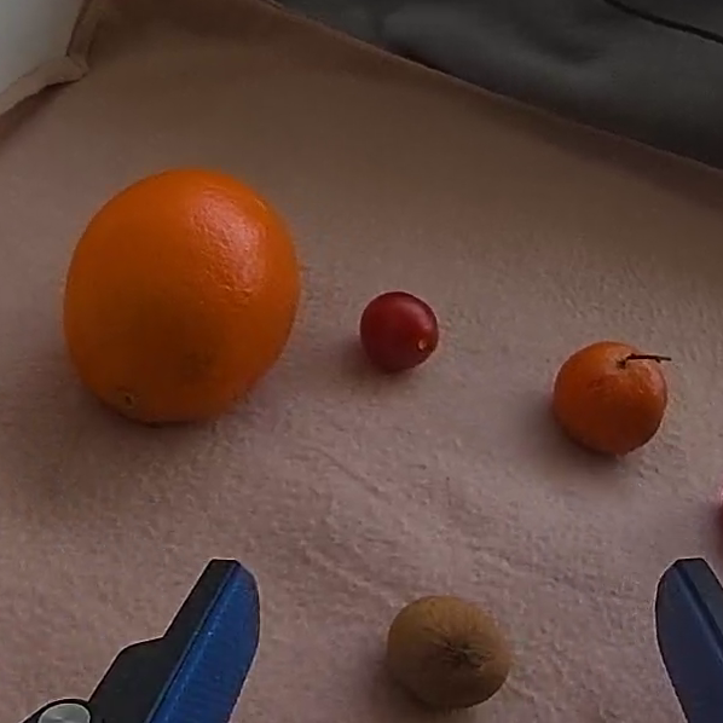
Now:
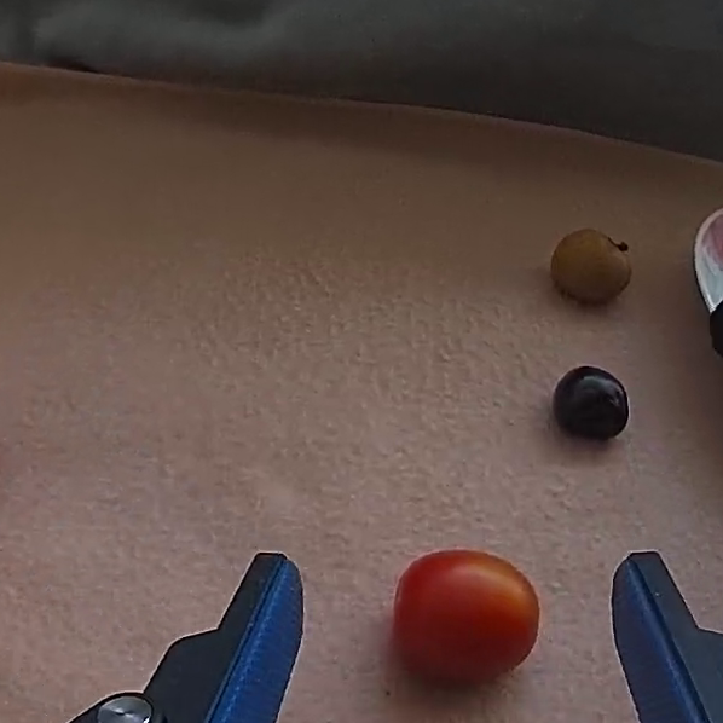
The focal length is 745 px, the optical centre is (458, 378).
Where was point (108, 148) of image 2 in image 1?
[458, 136]
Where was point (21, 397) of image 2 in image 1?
[438, 307]
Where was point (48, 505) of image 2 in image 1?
[476, 388]
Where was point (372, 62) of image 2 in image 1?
[669, 117]
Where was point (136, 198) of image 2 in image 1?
[492, 182]
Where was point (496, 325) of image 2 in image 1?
out of view
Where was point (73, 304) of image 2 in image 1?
[464, 249]
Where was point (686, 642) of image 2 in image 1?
on the gripper
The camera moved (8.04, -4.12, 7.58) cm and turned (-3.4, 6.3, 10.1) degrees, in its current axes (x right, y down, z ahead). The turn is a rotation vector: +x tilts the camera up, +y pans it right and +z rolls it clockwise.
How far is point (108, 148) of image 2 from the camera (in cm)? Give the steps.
Same point in image 1: (458, 136)
Lens distortion: too large to triangulate
Depth ≈ 26.7 cm
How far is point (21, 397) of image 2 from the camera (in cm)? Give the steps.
Same point in image 1: (438, 307)
Lens distortion: too large to triangulate
Depth ≈ 18.2 cm
